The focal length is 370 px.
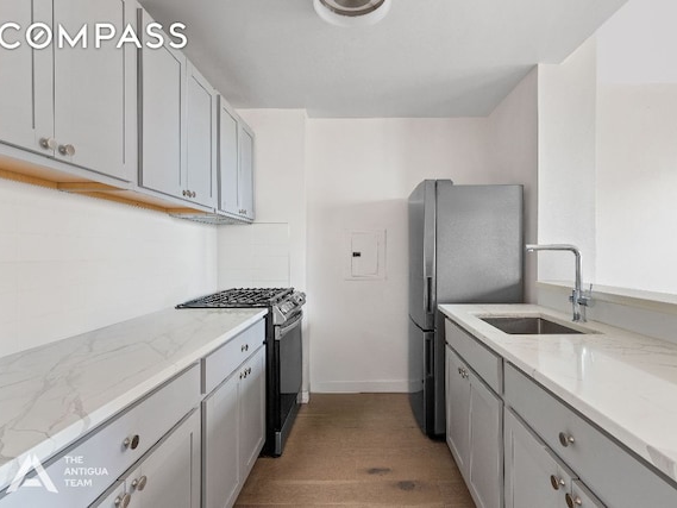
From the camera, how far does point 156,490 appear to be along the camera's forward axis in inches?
44.2

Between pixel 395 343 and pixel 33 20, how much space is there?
3.04 m

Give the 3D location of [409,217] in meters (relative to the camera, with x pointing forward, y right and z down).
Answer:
(3.10, 0.61, -0.31)

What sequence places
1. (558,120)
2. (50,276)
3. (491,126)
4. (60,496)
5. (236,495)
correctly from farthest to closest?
(491,126) > (558,120) > (236,495) > (50,276) > (60,496)

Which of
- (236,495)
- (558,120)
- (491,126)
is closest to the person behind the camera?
(236,495)

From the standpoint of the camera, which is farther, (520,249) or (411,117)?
(411,117)

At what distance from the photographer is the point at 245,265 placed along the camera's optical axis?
3189mm

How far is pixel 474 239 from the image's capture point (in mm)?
2451

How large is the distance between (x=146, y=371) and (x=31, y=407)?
275mm

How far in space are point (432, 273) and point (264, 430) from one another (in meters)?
1.45

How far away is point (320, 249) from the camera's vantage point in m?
3.37

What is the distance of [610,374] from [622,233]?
2.30m

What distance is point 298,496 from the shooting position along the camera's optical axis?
6.34 feet

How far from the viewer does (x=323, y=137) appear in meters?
3.35

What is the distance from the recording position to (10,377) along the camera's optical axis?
42.8 inches

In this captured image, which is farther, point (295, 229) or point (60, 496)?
point (295, 229)

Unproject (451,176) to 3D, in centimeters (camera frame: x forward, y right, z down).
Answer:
(329, 102, -70)

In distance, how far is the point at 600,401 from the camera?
0.84 metres

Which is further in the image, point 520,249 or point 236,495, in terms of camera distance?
point 520,249

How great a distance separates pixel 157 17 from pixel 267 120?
1274mm

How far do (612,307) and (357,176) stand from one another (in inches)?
86.8

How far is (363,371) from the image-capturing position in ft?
11.0

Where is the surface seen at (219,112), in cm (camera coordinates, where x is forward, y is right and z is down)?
(240, -76, -91)
